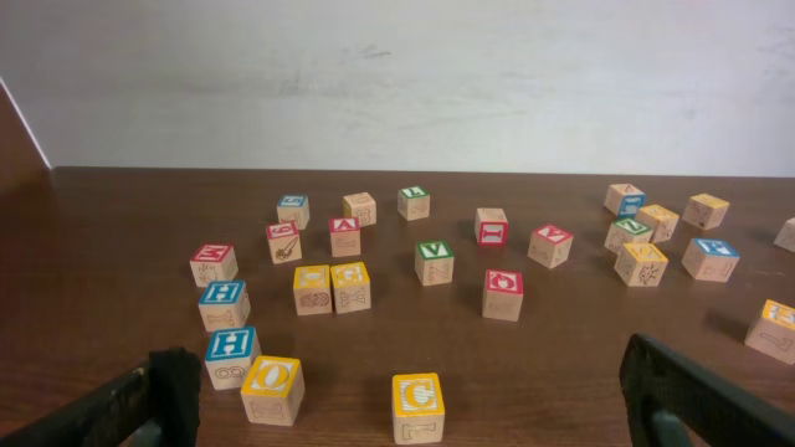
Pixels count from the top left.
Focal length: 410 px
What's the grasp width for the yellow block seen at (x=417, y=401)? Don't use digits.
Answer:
three centimetres
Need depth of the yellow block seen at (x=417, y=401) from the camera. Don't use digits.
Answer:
twenty-four centimetres
